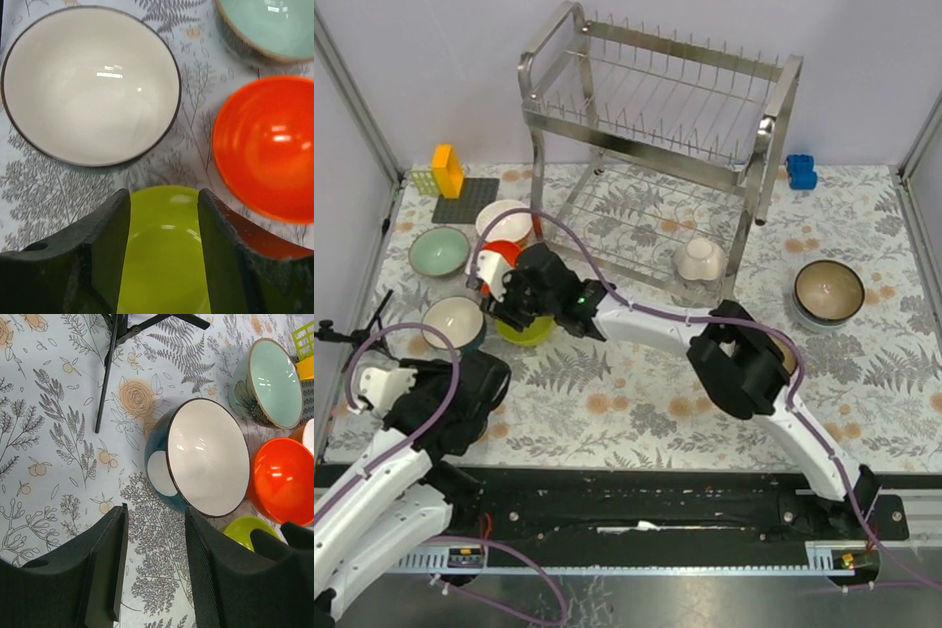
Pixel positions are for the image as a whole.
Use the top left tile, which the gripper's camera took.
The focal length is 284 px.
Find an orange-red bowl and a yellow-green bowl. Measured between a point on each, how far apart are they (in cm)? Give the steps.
Orange-red bowl: pixel (293, 147), depth ≈ 23.0 cm
Yellow-green bowl: pixel (163, 255), depth ≈ 21.7 cm
Difference across the image ≈ 13.6 cm
Depth difference = 23.0 - 21.7 = 1.3 cm
Total distance = √(difference across the image² + depth difference²) = √(13.6² + 1.3²) = 13.7 cm
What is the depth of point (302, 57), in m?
0.218
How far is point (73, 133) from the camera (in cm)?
23.0
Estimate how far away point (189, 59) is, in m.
0.271
